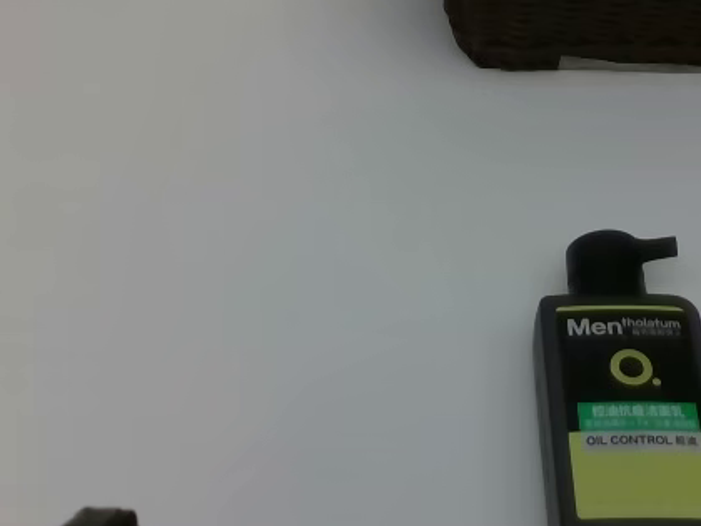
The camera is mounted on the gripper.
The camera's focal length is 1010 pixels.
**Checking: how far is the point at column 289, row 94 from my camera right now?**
20.8 in

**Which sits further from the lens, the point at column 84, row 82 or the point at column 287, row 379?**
the point at column 84, row 82

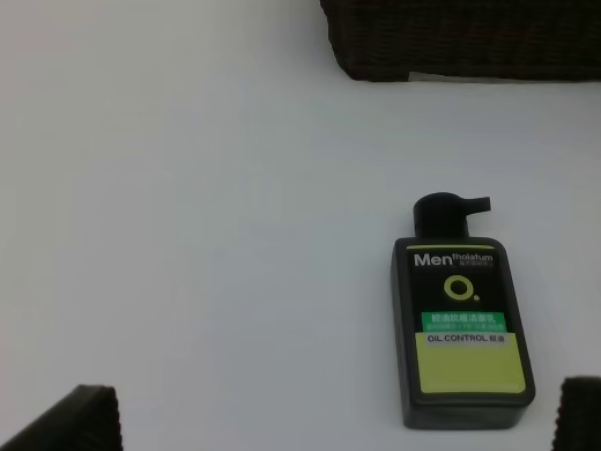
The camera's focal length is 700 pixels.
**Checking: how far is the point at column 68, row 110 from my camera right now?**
20.9 in

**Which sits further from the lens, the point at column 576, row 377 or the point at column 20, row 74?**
the point at column 20, row 74

